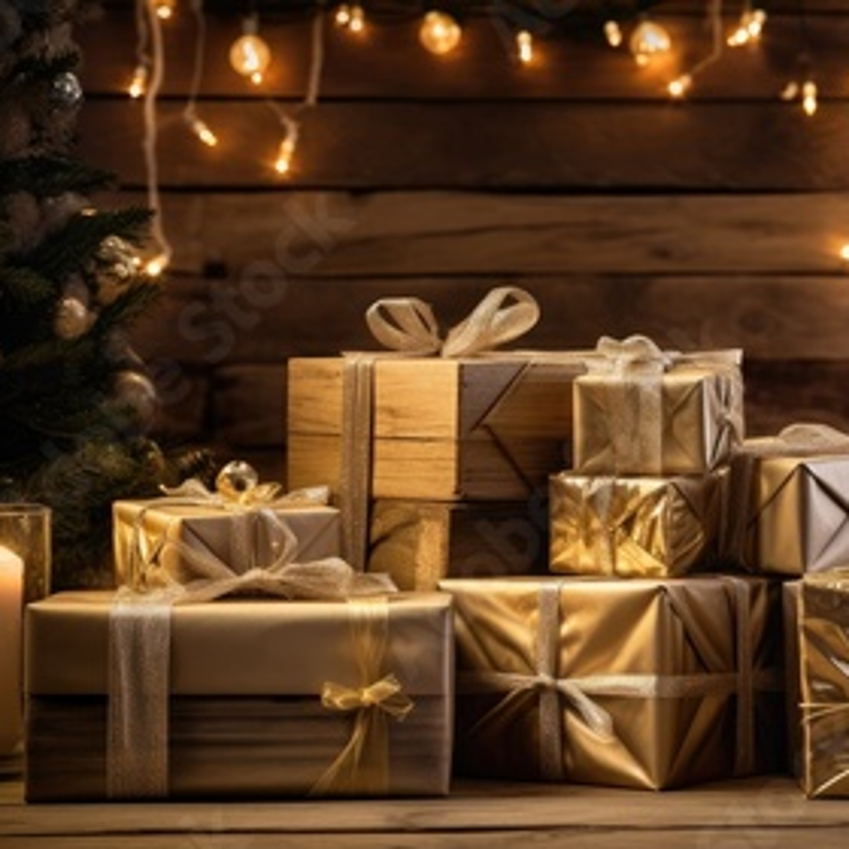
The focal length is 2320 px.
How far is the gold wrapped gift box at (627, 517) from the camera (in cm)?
293.0
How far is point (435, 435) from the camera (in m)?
3.12
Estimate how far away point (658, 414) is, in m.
2.92
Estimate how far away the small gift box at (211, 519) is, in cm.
294.5
